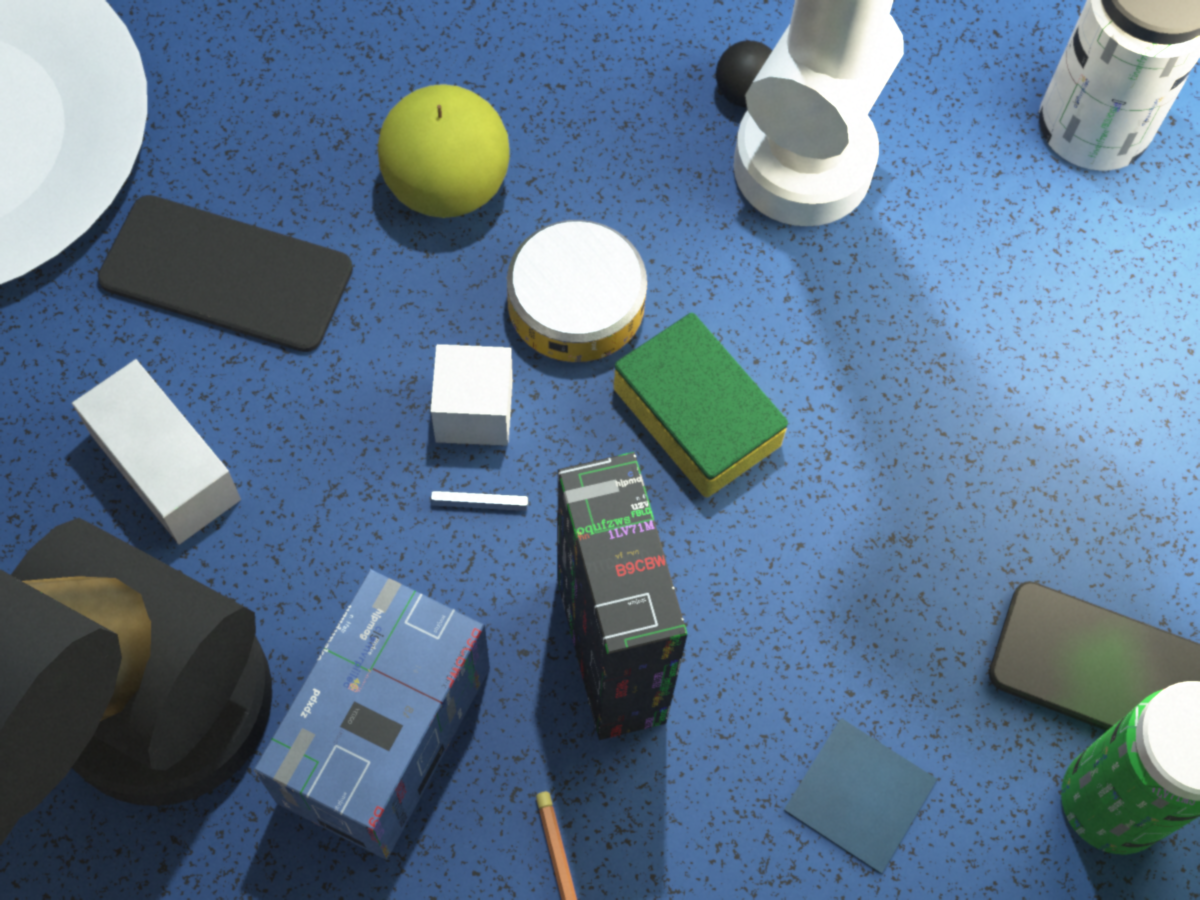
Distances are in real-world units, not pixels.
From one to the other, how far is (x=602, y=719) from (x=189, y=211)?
0.42 m

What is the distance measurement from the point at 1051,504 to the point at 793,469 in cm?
15.5

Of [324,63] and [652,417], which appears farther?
[324,63]

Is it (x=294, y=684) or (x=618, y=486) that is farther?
(x=294, y=684)

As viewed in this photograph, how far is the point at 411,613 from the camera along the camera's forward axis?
894mm

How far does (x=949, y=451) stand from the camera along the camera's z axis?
102.9cm

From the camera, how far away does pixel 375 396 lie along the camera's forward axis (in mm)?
1034

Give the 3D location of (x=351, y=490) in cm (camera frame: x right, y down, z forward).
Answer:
(-14.7, 2.4, 100.9)

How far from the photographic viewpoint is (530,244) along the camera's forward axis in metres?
1.04

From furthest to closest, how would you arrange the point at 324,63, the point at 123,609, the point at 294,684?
the point at 324,63 > the point at 294,684 > the point at 123,609

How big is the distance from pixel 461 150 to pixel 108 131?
0.24 meters

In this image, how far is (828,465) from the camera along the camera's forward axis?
1023 mm

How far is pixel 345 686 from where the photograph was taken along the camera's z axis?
2.878 feet

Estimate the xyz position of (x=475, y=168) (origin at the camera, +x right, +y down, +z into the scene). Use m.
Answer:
(-0.075, -0.170, 1.031)

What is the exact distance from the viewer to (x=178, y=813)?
929 mm

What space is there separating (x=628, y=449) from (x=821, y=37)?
26.4 centimetres

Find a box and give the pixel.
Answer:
(376,714)

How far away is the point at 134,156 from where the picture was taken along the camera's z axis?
107.2cm
